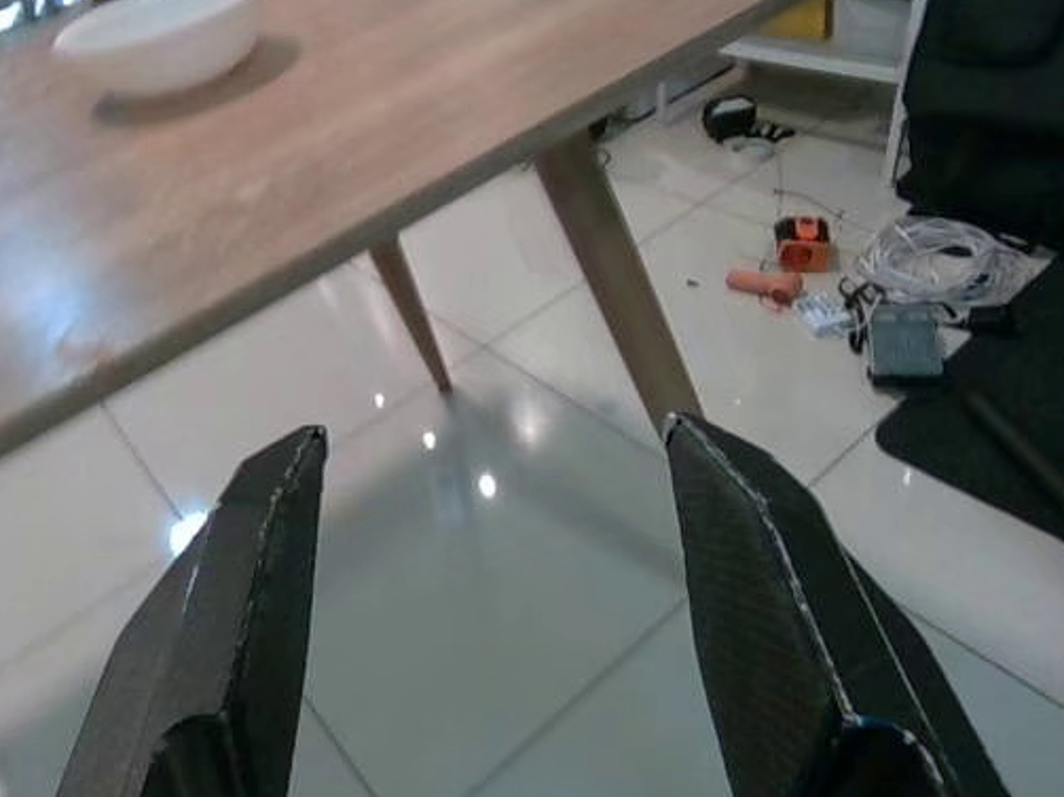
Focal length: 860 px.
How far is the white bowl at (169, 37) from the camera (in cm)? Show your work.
Physical size ≈ 12.6 cm
Edge pixels: (75, 69), (256, 9)
Size in pixels = sqrt((256 - 75)^2 + (69 - 9)^2) = 191 px
Depth = focal length * physical size / size in pixels = 860 * 12.6 / 191 = 56.7 cm
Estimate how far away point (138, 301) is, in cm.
36.7
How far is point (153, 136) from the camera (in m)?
0.530
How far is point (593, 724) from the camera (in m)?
0.878
